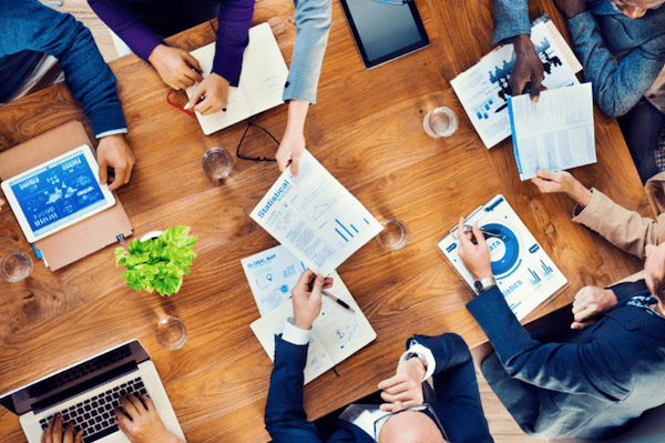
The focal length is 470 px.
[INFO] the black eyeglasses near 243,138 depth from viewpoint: 1209 millimetres.
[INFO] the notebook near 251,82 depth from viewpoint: 1201 millimetres.
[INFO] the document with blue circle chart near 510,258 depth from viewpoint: 1228 millimetres.
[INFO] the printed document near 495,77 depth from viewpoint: 1257 millimetres.
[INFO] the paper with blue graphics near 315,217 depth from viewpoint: 1191 millimetres.
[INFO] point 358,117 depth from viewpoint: 1232 millimetres.
